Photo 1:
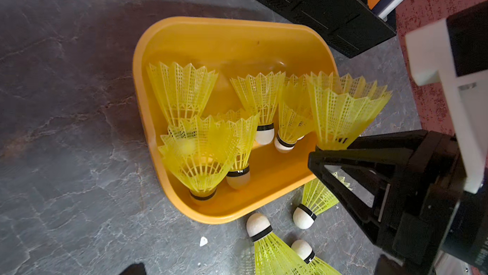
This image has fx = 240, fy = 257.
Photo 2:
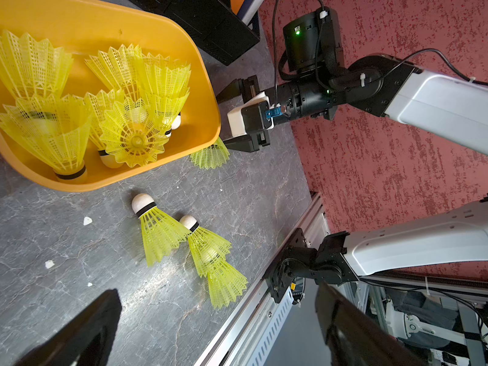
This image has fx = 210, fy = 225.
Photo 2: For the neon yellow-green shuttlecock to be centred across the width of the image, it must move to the right.
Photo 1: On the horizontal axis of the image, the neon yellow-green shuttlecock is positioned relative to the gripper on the right.
